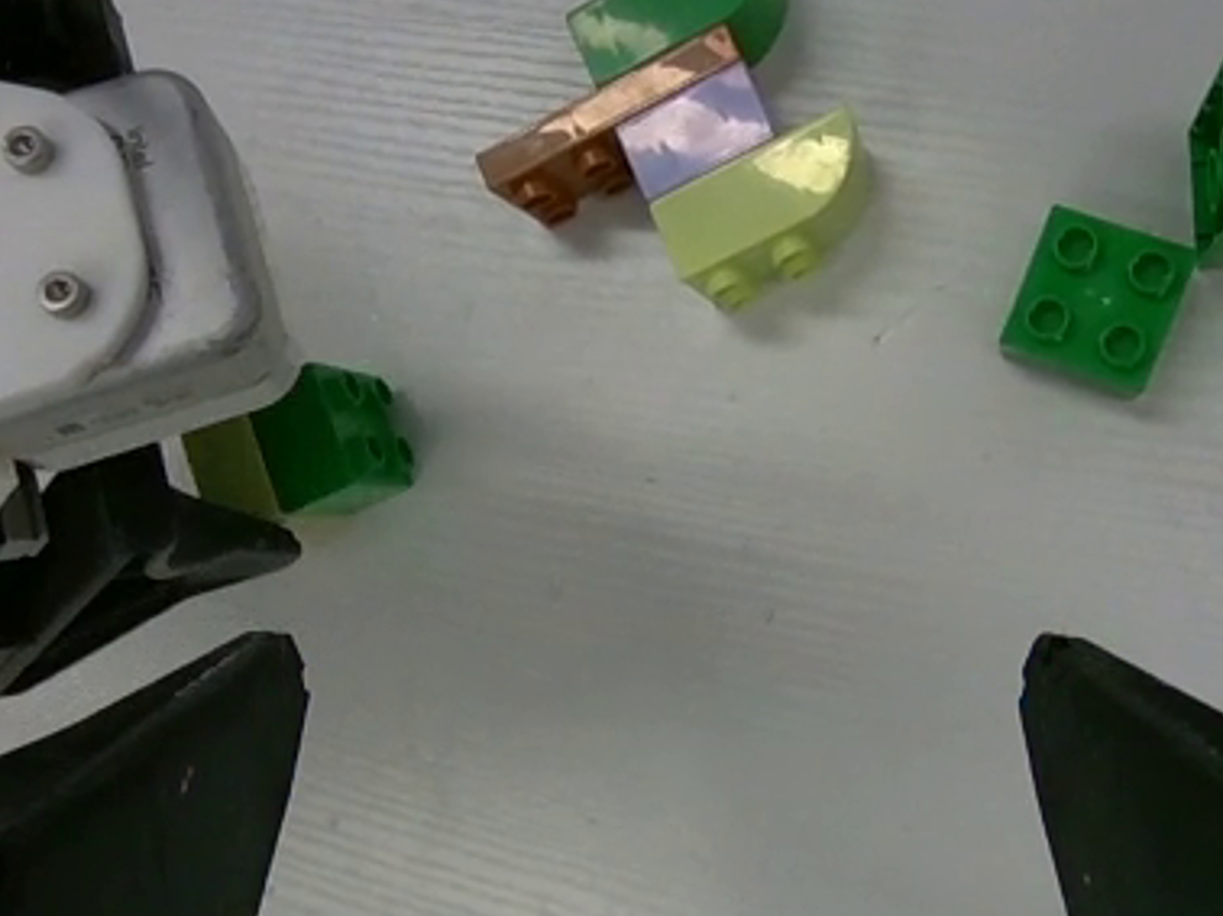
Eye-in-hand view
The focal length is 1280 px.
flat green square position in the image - (x=1095, y=296)
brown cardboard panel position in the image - not visible
